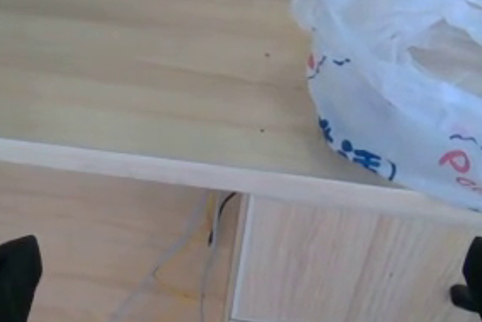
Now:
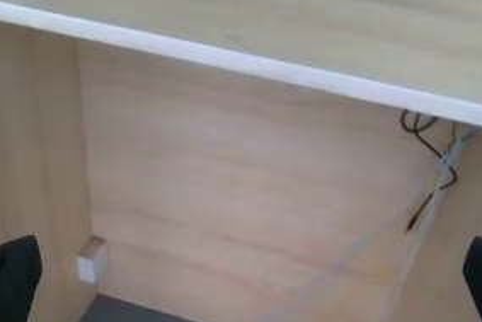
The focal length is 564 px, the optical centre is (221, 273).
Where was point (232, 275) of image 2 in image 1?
[49, 308]
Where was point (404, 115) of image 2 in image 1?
hidden
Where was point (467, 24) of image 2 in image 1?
[136, 35]
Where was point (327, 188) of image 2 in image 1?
[117, 208]
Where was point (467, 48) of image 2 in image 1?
[116, 68]
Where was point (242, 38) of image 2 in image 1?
out of view
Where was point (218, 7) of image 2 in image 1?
out of view
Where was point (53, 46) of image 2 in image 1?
out of view
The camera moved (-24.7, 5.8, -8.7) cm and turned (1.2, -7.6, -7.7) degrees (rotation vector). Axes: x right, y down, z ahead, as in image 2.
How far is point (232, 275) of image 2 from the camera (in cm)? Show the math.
Same point in image 1: (49, 308)
Lens distortion: small
Without the rotation = (49, 308) rotated by (-1.2, 7.6, 7.7) degrees = (124, 301)
Shift in x = 124 - 232 = -108 px
Pixels from centre = 124 - 221 = -97 px
Depth = (focal length · move right - pixels from centre · move ahead) / shift = (564 · (-24.7) - (-97) · (-8.7)) / (-108) = (-13930.8 - 843.9) / (-108) = -14774.7 / (-108) = 136.8 cm
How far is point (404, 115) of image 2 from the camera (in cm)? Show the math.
Same point in image 1: hidden, so can't triangulate
Depth by eye ≈ 96.0 cm
